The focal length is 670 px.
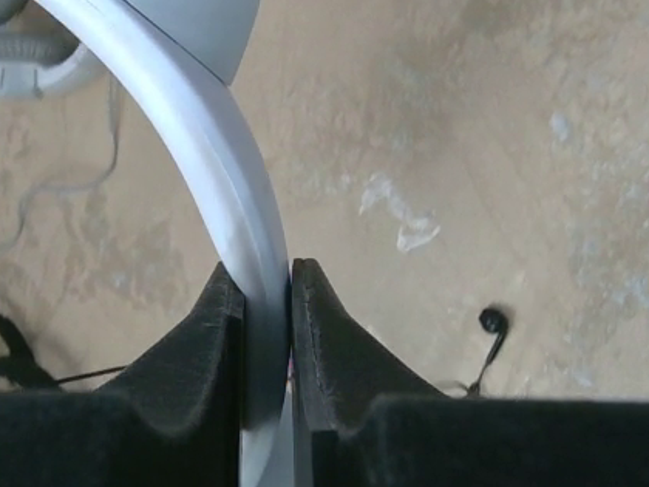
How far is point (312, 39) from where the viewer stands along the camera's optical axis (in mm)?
459

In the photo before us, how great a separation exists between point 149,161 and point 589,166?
0.35 metres

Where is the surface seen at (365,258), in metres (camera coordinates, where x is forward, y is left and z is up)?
(0.474, -0.027, -0.010)

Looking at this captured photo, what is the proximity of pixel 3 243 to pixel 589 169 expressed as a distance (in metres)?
0.59

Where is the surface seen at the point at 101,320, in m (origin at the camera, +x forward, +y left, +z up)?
(0.641, 0.217, -0.075)

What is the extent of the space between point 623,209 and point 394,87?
6.10 inches

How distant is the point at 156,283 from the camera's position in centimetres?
59.0

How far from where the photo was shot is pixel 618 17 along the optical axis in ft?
1.19

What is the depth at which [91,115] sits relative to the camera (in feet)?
1.94

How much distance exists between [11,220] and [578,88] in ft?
1.87

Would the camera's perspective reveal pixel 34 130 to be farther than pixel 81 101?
Yes

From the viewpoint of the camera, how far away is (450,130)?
423 mm

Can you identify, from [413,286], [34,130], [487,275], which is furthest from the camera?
[34,130]

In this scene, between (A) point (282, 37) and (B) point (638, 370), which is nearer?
(B) point (638, 370)

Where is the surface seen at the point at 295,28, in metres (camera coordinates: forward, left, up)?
(0.464, 0.021, 0.151)

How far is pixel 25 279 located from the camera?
0.70 metres

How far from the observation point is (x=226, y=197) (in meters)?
0.12

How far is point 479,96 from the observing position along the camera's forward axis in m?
0.41

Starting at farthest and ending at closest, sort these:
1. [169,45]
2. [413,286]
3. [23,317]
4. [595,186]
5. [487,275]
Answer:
[23,317] > [413,286] > [487,275] > [595,186] > [169,45]

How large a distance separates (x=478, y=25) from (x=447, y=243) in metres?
0.14

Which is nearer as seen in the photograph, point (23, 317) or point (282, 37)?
point (282, 37)

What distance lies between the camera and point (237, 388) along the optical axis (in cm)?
8.0

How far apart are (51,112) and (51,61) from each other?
4.08 inches
